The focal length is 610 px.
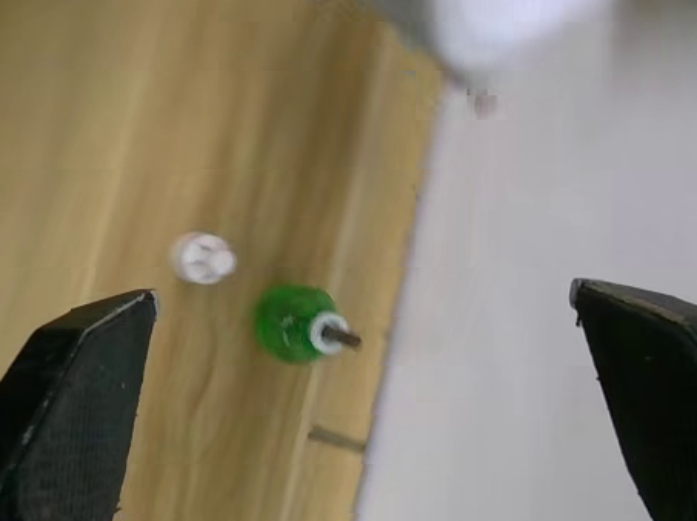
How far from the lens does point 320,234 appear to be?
365 mm

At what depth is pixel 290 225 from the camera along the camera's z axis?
35.3 cm

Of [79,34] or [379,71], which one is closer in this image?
[79,34]

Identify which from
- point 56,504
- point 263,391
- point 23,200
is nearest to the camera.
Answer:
point 56,504

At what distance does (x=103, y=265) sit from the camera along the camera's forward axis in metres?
0.29

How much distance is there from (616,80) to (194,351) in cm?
26.7

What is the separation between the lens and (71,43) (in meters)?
0.27

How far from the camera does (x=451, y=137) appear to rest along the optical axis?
418mm

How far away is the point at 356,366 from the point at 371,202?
0.346ft

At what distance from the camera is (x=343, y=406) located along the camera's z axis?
390mm

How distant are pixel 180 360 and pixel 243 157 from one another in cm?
11.5

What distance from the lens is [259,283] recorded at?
1.132 feet

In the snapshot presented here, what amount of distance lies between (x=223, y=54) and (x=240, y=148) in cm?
5.1

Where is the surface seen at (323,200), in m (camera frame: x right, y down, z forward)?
(-0.015, -0.036, 0.364)

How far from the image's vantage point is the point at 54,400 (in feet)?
0.21

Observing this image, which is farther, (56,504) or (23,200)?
(23,200)

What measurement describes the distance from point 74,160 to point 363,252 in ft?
0.59

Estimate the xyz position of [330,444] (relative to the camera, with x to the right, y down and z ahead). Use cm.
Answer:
(-1.2, 11.6, 38.6)

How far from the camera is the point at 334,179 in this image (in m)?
0.37

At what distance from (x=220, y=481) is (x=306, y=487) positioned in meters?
0.06

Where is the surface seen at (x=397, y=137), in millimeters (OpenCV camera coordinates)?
(32, -80, 391)

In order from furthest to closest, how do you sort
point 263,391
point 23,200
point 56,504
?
point 263,391 → point 23,200 → point 56,504
